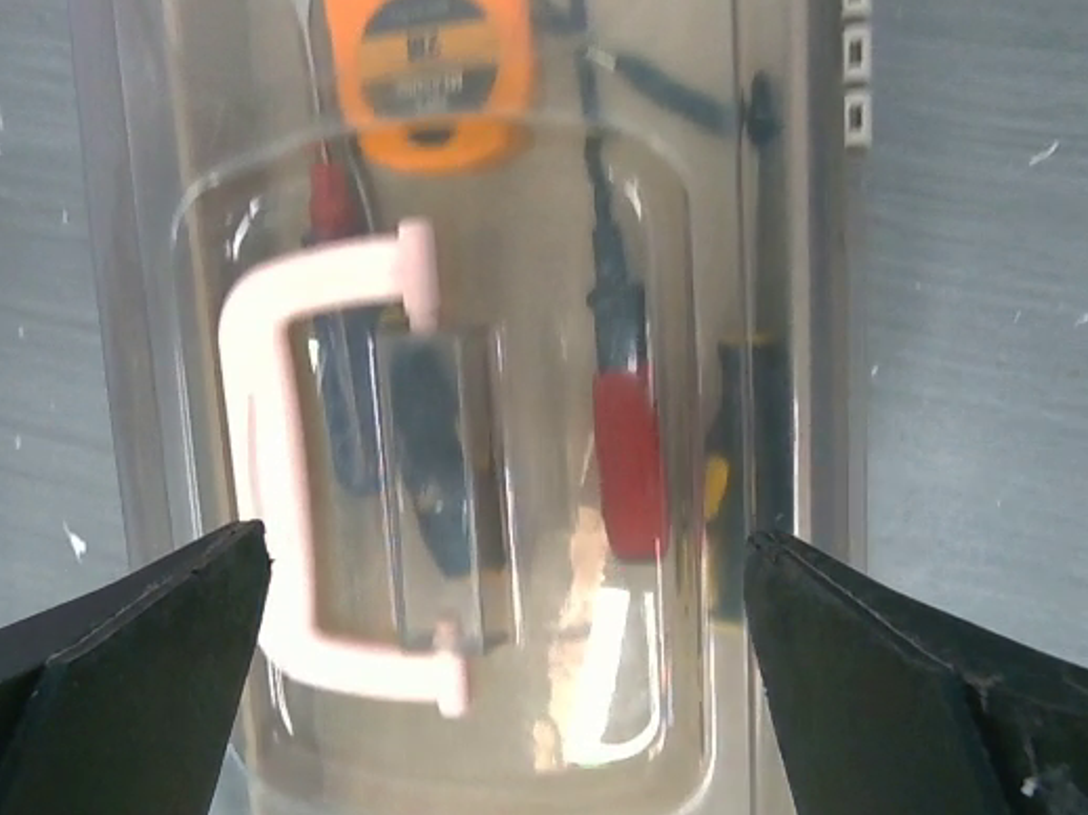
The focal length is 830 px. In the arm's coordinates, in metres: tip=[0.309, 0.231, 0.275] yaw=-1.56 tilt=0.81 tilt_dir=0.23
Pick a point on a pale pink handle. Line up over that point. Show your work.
Pale pink handle: pixel (368, 269)
Going straight down, the gripper lands at: (629, 430)
Gap right in the image ≈ -0.047 m
Gap up in the image ≈ 0.056 m
Image right, in the arm's axes = (cos(yaw), sin(yaw)) = (cos(-1.56), sin(-1.56)) = (0.011, -1.000)
Image up, in the arm's axes = (-sin(yaw), cos(yaw)) = (1.000, 0.011)
Move = gap right × image right + gap up × image up = -0.047 × (0.011, -1.000) + 0.056 × (1.000, 0.011) = (0.055, 0.048) m
New position = tip + move = (0.309, 0.231) + (0.055, 0.048) = (0.364, 0.279) m
Distance to move = √(0.055² + 0.048²) = 0.073 m
Lined up before moving (within 0.02 m)? 0.073 ≥ 0.02, so no
